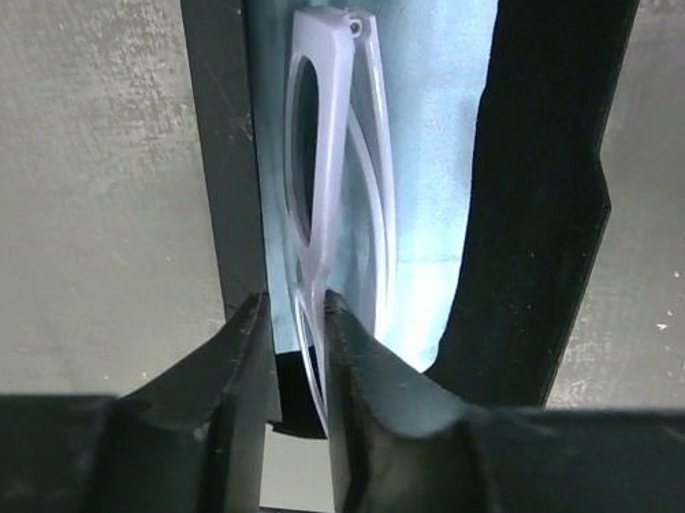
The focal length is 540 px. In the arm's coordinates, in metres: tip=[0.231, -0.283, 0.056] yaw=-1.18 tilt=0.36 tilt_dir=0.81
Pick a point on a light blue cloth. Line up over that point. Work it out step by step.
Light blue cloth: pixel (435, 7)
Spot straight below the gripper: (307, 258)
Gap right in the picture ≈ 0.031 m
Gap up in the picture ≈ 0.074 m
Picture right, in the arm's axes = (cos(yaw), sin(yaw)) = (cos(-1.18), sin(-1.18)) = (0.381, -0.925)
Picture up, in the arm's axes = (-sin(yaw), cos(yaw)) = (0.925, 0.381)
Move = gap right * picture right + gap up * picture up = 0.031 * (0.381, -0.925) + 0.074 * (0.925, 0.381) = (0.080, 0.000) m
Target = tip + move = (0.231, -0.283) + (0.080, 0.000) = (0.311, -0.283) m
Distance to move = sqrt(0.080^2 + 0.000^2) = 0.080 m
Already lined up (within 0.02 m)? 0.080 >= 0.02, so no
